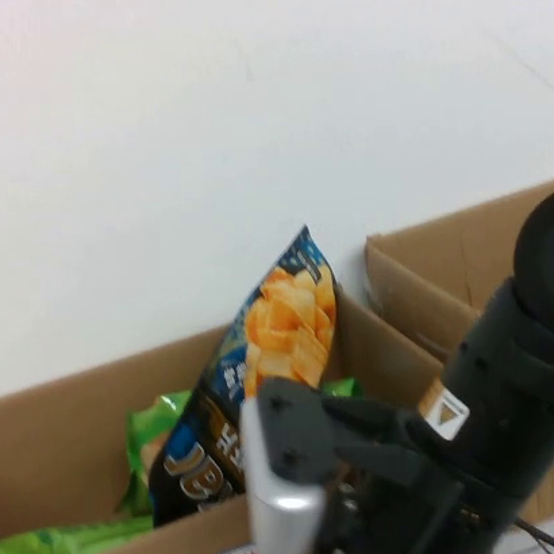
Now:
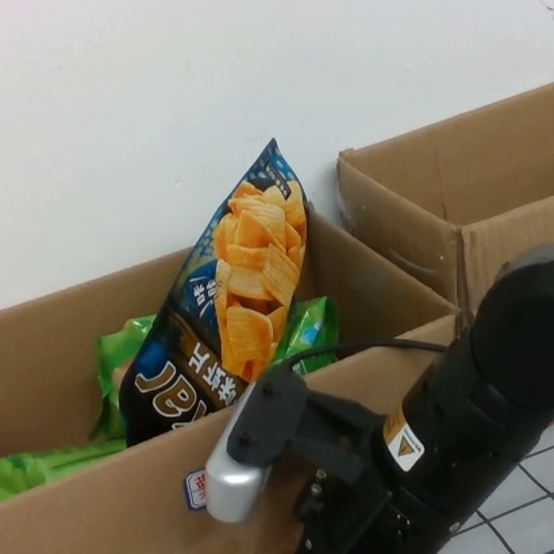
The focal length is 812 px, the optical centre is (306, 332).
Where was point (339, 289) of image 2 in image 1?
[366, 372]
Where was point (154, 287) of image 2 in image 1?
[186, 366]
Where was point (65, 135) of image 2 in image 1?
[105, 220]
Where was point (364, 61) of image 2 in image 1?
[392, 152]
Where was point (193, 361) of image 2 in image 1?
[221, 443]
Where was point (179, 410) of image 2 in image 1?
[205, 491]
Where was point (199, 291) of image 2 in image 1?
[229, 374]
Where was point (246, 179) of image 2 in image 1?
[278, 264]
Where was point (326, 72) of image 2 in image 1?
[356, 162]
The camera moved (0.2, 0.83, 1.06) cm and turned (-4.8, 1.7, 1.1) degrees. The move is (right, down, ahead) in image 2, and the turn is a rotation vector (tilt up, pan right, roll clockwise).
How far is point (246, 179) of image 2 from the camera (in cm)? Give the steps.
Same point in image 1: (278, 264)
Lens distortion: small
Without the rotation = (278, 264) rotated by (4.8, -1.7, -1.1) degrees = (251, 195)
Parallax in y = 195 − 179 = 16 px
Pixels from centre = 195 − 332 = -137 px
Depth = (focal length × move down − pixels from centre × move ahead) / parallax = (812 × 0.83 − (-137) × 1.06) / 16 = (673.96 − (-145.22)) / 16 = 819.18 / 16 = 51.2 cm
